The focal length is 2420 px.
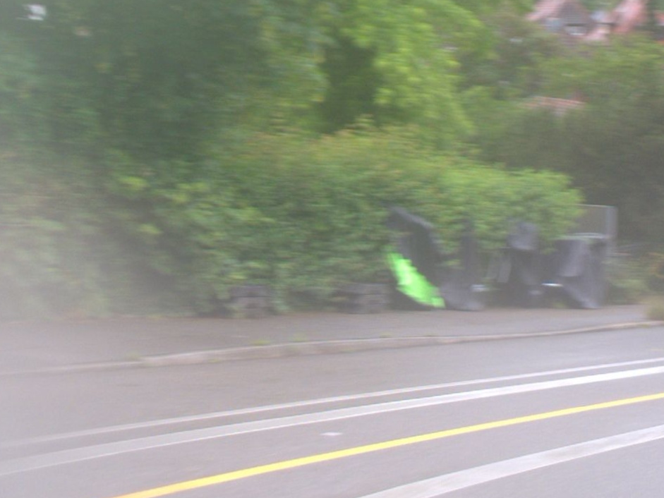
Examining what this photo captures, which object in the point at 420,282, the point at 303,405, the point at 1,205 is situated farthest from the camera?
the point at 420,282

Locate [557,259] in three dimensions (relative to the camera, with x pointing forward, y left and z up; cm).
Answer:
(3128, -290, -13)

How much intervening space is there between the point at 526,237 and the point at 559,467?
1840 centimetres

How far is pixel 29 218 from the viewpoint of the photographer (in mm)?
21071

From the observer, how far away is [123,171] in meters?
22.8

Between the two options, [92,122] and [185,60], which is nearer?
[92,122]

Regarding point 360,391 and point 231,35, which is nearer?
point 360,391

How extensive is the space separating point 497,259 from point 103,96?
926cm

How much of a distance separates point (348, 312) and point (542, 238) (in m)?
6.10

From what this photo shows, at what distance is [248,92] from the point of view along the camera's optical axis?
2392cm

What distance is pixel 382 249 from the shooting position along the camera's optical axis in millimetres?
27517

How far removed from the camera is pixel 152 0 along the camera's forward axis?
2222 centimetres

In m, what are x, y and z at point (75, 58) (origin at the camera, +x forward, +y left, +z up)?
(22.06, 2.35, 1.73)

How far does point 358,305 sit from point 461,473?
14.3 metres

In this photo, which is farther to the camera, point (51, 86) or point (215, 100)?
point (215, 100)

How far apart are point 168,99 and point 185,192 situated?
0.93 metres

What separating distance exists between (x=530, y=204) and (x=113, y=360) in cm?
1413

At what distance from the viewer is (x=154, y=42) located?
22.3 meters

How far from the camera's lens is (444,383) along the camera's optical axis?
58.2ft

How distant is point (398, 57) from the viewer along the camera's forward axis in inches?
1284

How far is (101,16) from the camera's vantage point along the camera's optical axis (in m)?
22.2

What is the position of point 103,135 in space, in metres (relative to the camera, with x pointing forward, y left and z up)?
(21.77, 2.07, 1.02)

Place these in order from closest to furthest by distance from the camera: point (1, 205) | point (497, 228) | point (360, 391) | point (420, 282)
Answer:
point (360, 391)
point (1, 205)
point (420, 282)
point (497, 228)
